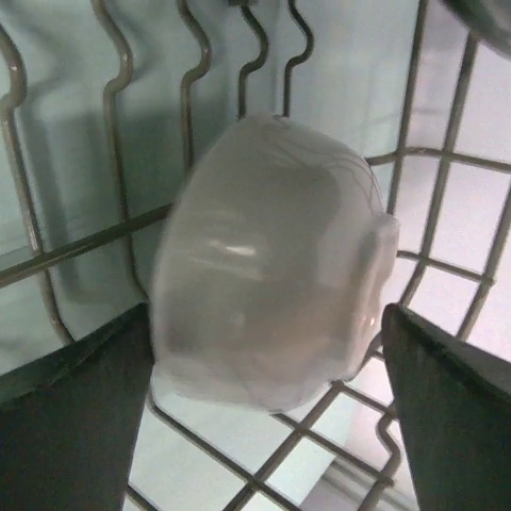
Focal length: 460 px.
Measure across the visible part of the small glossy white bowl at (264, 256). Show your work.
Actual size ≈ 8.7 cm
Opposite edges: (241, 406), (305, 127)
Size in the image = √((305 - 241)² + (406 - 127)²) = 286 px
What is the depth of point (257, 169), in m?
0.127
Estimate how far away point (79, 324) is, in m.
0.146
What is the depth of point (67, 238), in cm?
13.3
